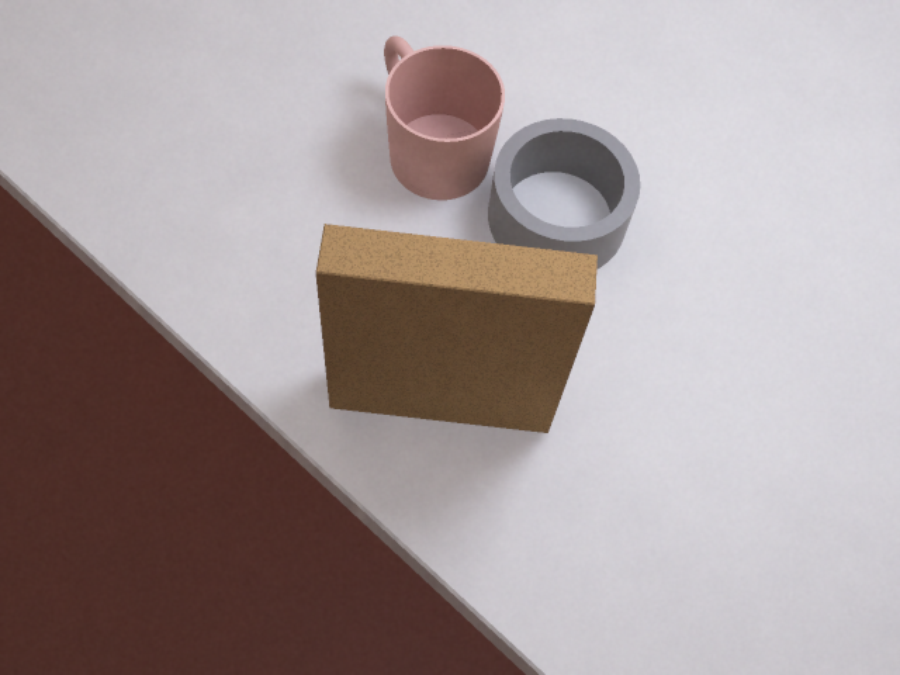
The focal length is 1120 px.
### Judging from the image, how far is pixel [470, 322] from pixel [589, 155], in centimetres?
Approx. 24 cm

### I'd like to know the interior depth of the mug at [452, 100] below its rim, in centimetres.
Approx. 7 cm

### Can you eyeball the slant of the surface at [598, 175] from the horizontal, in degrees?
Approx. 90 deg

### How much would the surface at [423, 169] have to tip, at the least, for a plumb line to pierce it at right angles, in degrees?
Approx. 87 deg

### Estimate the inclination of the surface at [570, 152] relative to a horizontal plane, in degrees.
Approx. 90 deg

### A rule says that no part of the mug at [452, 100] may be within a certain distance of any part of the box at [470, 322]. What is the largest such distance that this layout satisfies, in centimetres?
Approx. 13 cm

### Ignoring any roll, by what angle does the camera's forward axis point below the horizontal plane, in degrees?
Approx. 64 deg

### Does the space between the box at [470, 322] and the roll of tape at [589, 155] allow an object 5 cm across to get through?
Yes

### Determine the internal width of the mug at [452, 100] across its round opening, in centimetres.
Approx. 7 cm

